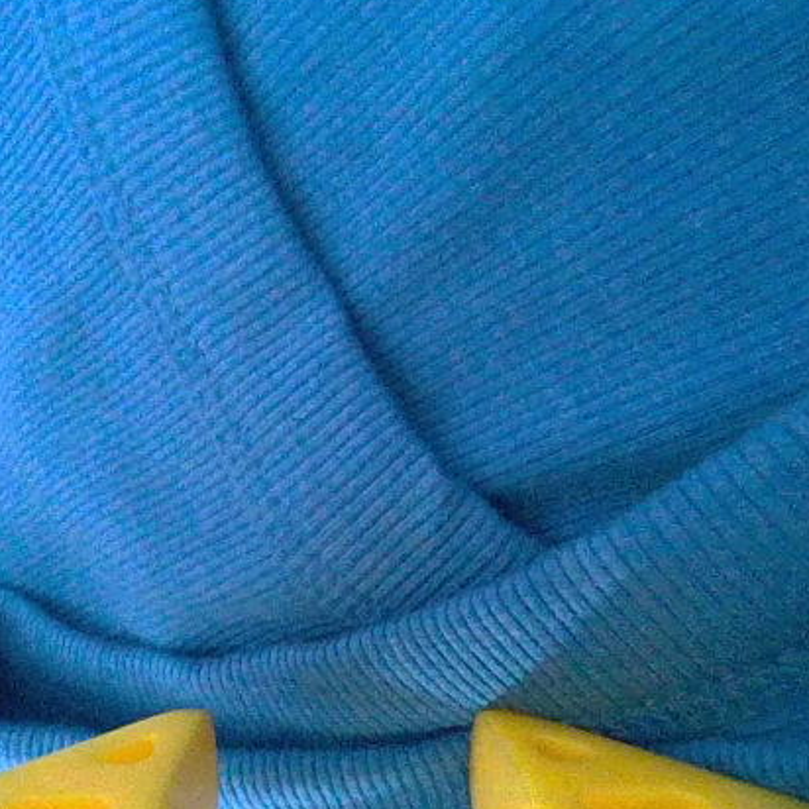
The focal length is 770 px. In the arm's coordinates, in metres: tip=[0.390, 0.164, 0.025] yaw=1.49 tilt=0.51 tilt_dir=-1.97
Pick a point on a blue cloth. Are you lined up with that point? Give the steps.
Blue cloth: at (344, 370)
Spot straight below the gripper: (349, 744)
Error right in the image ≈ -0.004 m
Error up in the image ≈ 0.044 m
Image right, in the arm's axes = (cos(yaw), sin(yaw)) = (cos(1.49), sin(1.49)) = (0.081, 0.997)
Image up, in the arm's axes = (-sin(yaw), cos(yaw)) = (-0.997, 0.081)
Move = error right × image right + error up × image up = -0.004 × (0.081, 0.997) + 0.044 × (-0.997, 0.081) = (-0.044, 0.000) m
Goal = tip + move = (0.390, 0.164) + (-0.044, 0.000) = (0.346, 0.164) m
Distance to move = √((-0.044)² + 0.000²) = 0.044 m
Lined up (within 0.02 m)? 0.044 ≥ 0.02, so no
